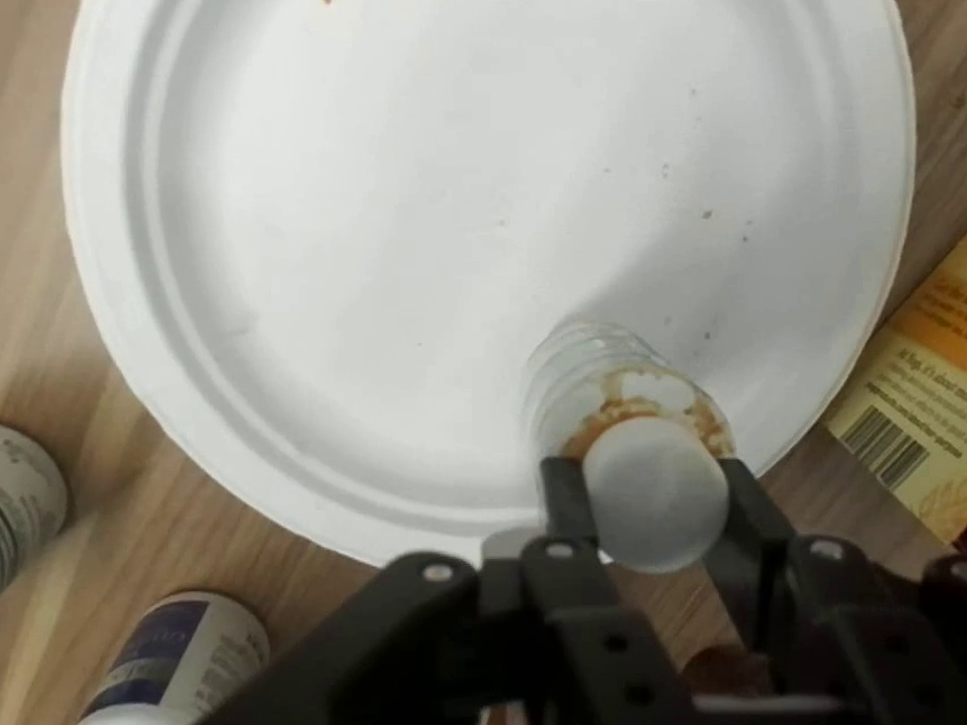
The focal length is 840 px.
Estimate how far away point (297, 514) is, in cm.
24.8
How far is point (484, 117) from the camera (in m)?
0.23
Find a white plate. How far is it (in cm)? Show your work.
Position in the image: (445, 234)
Edges: (82, 277), (893, 277)
Apparent span = 893 − 82 = 811 px
Physical span ≈ 21.6 cm
Depth = focal length × physical span / apparent span = 840 × 21.6 / 811 = 22.4 cm
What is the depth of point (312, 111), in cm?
22.5
